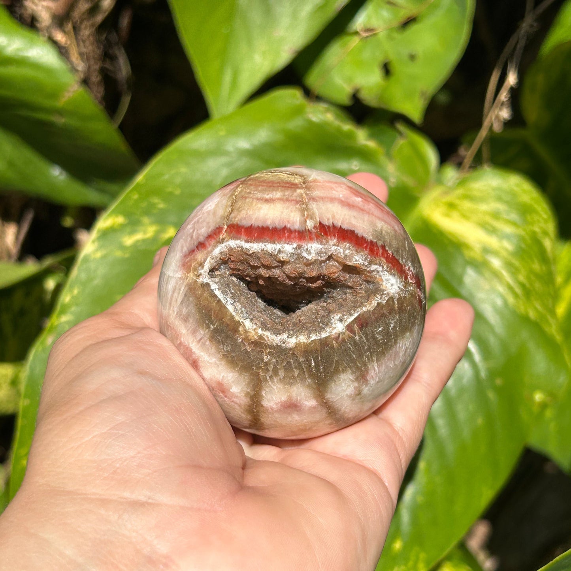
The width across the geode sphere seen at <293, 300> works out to 73 mm.
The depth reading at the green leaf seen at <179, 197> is 294 mm.
